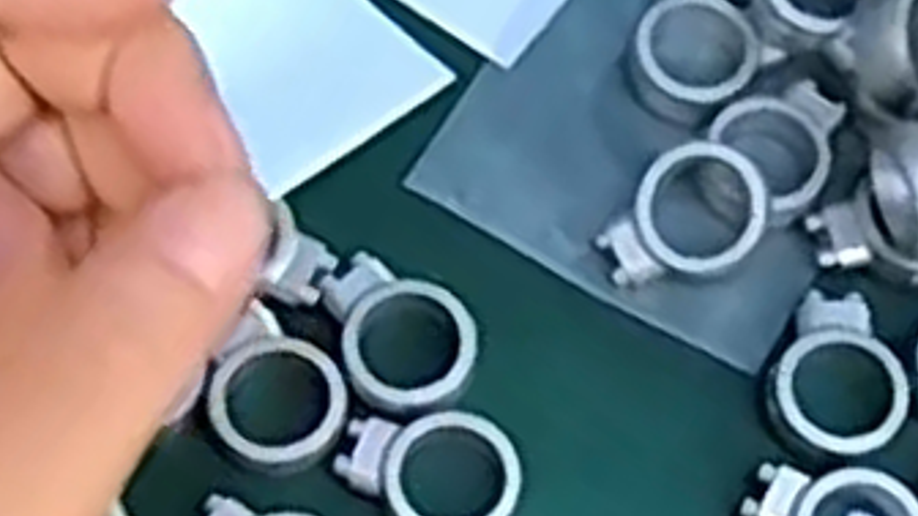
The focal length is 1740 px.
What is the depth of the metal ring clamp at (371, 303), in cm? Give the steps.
Edges: (377, 258), (377, 408)
Physical size ~ 2.9 cm
Apparent size = 408 - 258 = 150 px
Depth = focal length * physical size / apparent size = 1740 * 2.9 / 150 = 33.6 cm
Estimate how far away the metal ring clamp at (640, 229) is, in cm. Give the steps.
Edges: (600, 233), (766, 232)
Physical size ~ 3.3 cm
Apparent size = sqrt((766 - 600)**2 + (233 - 232)**2) = 166 px
Depth = focal length * physical size / apparent size = 1740 * 3.3 / 166 = 34.6 cm
